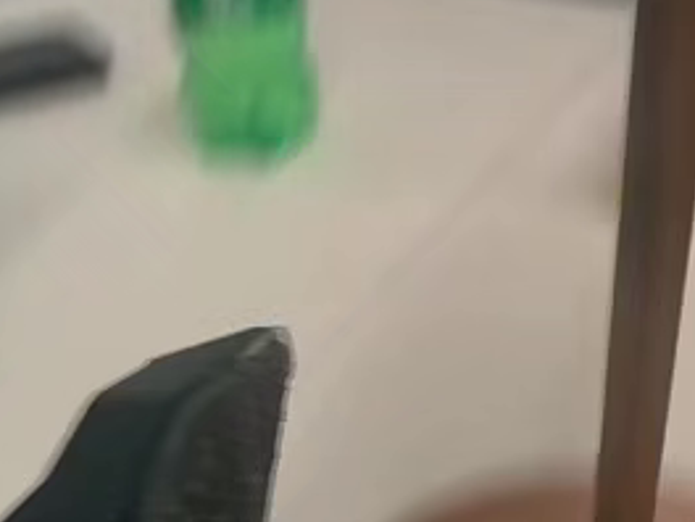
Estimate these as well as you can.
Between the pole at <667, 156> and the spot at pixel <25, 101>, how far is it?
48.9 centimetres

